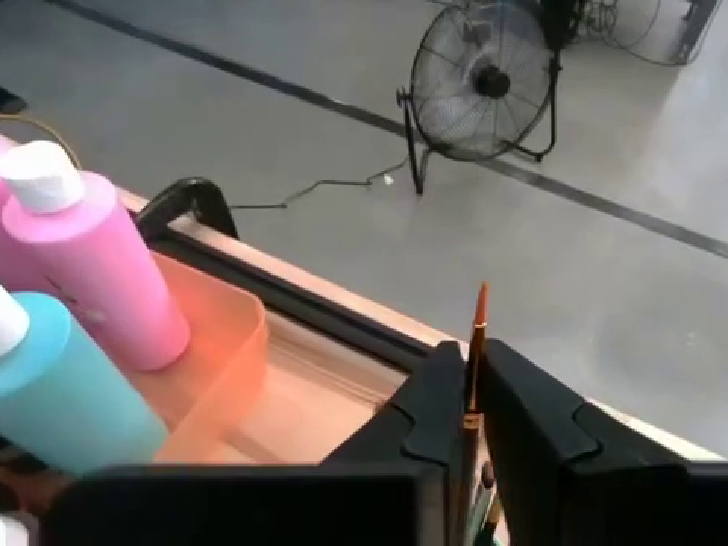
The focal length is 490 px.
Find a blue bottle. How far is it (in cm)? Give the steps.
Position in the image: (28, 373)
Endpoints: (4, 435), (74, 320)
Apparent size = sqrt((74 - 4)^2 + (435 - 320)^2) = 135 px
Physical size: about 5.5 cm
Depth = focal length * physical size / apparent size = 490 * 5.5 / 135 = 20.0 cm
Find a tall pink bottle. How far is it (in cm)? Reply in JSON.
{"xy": [67, 220], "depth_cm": 22.9}
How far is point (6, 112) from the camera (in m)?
1.724
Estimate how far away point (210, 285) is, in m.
0.308
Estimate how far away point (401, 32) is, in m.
2.380
